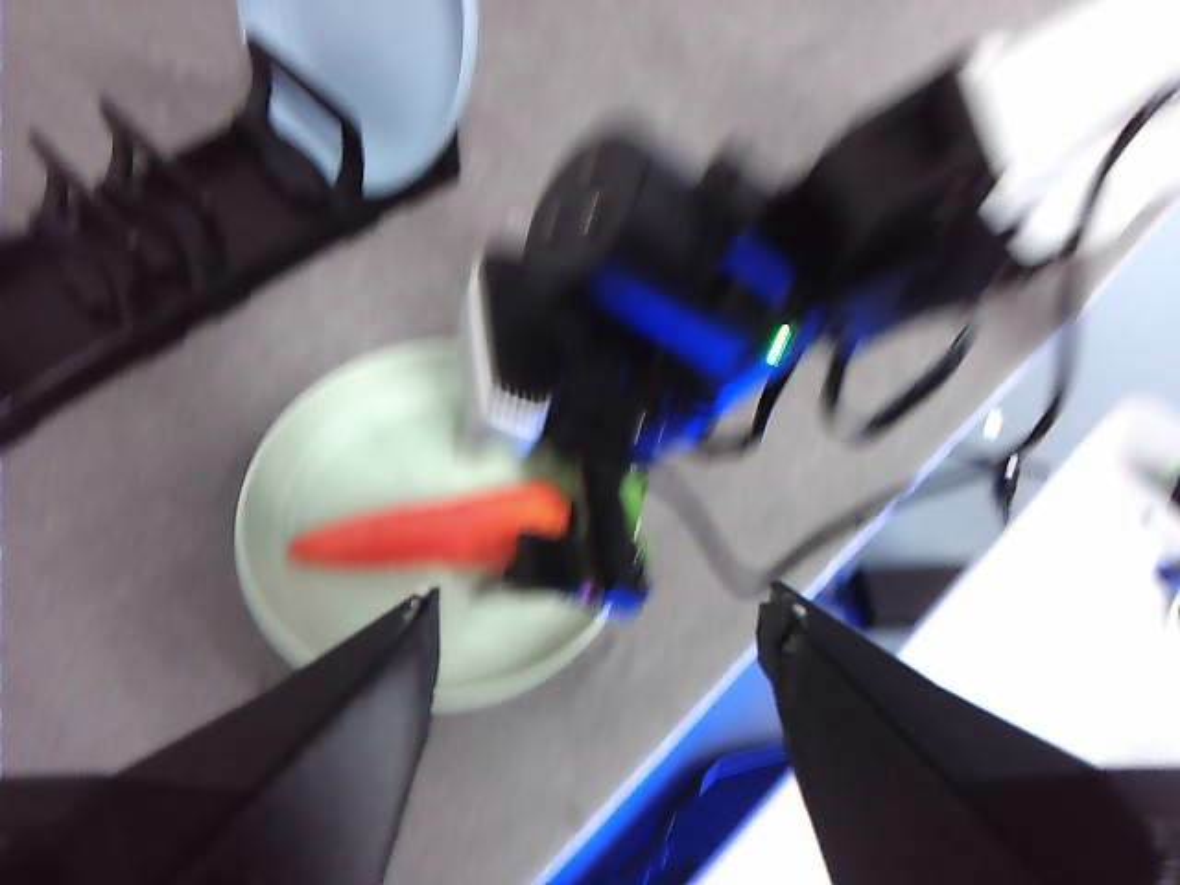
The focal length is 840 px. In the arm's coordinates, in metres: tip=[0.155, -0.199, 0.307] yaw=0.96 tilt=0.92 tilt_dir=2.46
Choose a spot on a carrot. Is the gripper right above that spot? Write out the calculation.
Carrot: pixel (472, 530)
Where the gripper would land: (545, 864)
Gap right in the image ≈ -0.042 m
Gap up in the image ≈ 0.146 m
Image right, in the arm's axes = (cos(yaw), sin(yaw)) = (cos(0.96), sin(0.96)) = (0.574, 0.819)
Image up, in the arm's axes = (-sin(yaw), cos(yaw)) = (-0.819, 0.574)
Move = gap right * image right + gap up * image up = -0.042 * (0.574, 0.819) + 0.146 * (-0.819, 0.574) = (-0.144, 0.049) m
Goal = tip + move = (0.155, -0.199) + (-0.144, 0.049) = (0.011, -0.150) m
Distance to move = sqrt((-0.144)^2 + 0.049^2) = 0.152 m
Lined up (within 0.02 m)? 0.152 >= 0.02, so no
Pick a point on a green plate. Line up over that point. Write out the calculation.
Green plate: pixel (365, 441)
Where the gripper would land: (545, 864)
Gap right in the image ≈ -0.106 m
Gap up in the image ≈ 0.205 m
Image right, in the arm's axes = (cos(yaw), sin(yaw)) = (cos(0.96), sin(0.96)) = (0.574, 0.819)
Image up, in the arm's axes = (-sin(yaw), cos(yaw)) = (-0.819, 0.574)
Move = gap right * image right + gap up * image up = -0.106 * (0.574, 0.819) + 0.205 * (-0.819, 0.574) = (-0.229, 0.031) m
Goal = tip + move = (0.155, -0.199) + (-0.229, 0.031) = (-0.074, -0.168) m
Distance to move = sqrt((-0.229)^2 + 0.031^2) = 0.231 m
Lined up before the move (within 0.02 m)? 0.231 >= 0.02, so no
